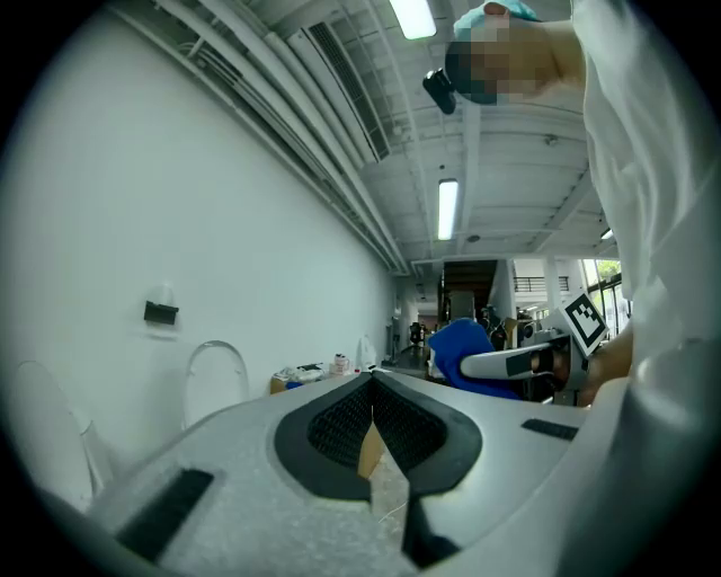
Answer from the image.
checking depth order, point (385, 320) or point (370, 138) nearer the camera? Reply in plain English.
I'd say point (370, 138).
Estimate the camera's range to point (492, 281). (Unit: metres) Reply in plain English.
Maybe 3.64 metres.
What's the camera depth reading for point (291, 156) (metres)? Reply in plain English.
I'd estimate 1.23 metres.
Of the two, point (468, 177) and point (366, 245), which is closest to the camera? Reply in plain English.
Pretty sure it's point (468, 177).
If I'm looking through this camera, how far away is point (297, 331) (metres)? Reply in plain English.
It's about 1.46 metres away.
